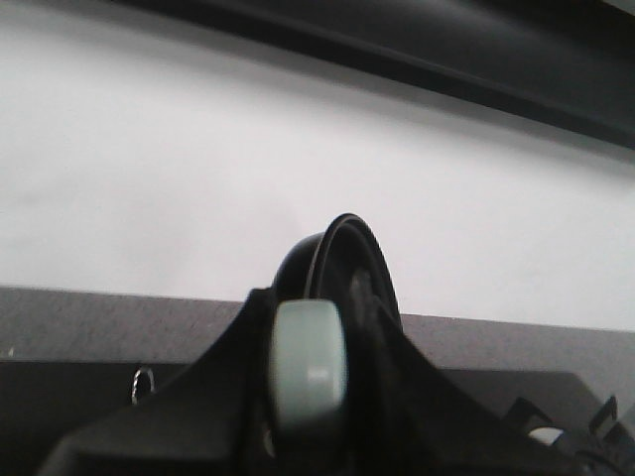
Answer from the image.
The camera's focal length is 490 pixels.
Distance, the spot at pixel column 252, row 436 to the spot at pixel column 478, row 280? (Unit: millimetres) 658 millimetres
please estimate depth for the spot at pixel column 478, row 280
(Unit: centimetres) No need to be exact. 69 centimetres
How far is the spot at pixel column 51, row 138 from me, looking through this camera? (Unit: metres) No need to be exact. 0.42 metres
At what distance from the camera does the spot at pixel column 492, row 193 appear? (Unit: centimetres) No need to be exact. 61 centimetres
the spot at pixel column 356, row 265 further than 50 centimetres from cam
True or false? false
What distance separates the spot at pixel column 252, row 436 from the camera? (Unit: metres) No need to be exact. 0.08 metres
